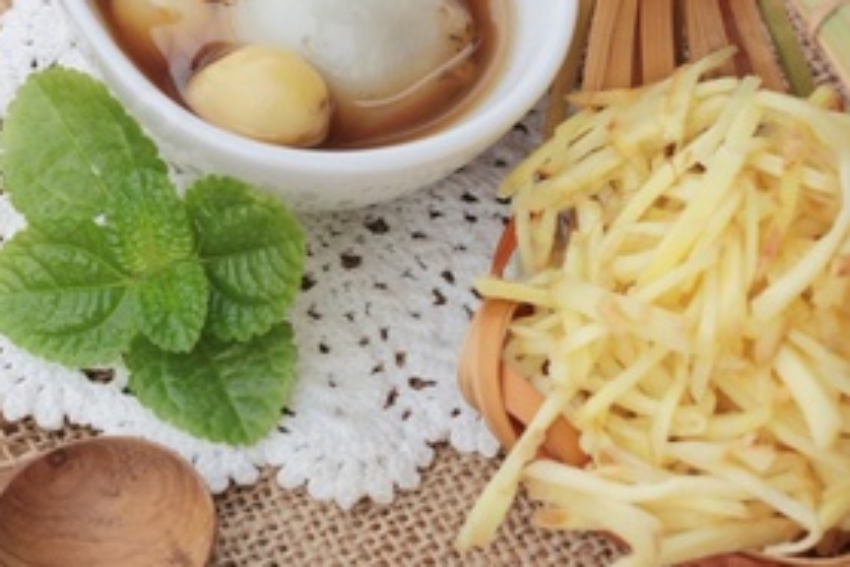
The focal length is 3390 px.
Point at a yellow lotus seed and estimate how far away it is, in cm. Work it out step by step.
Location: (263, 96)
Endpoints: (190, 80), (330, 111)
Size in the image = sqrt((330 - 190)**2 + (111 - 80)**2) = 143 px
Physical size ~ 2.7 cm
Distance from the camera = focal length * physical size / size in the image = 3390 * 2.7 / 143 = 64.0 cm
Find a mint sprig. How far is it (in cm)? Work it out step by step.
Location: (144, 263)
Endpoints: (7, 111), (278, 416)
Size in the image = sqrt((278 - 7)**2 + (416 - 111)**2) = 408 px
Physical size ~ 7.7 cm
Distance from the camera = focal length * physical size / size in the image = 3390 * 7.7 / 408 = 64.0 cm
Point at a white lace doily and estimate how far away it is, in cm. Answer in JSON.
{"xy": [339, 312], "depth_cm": 66.0}
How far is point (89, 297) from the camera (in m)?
0.636
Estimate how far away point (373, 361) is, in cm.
65.3
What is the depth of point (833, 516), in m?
0.597
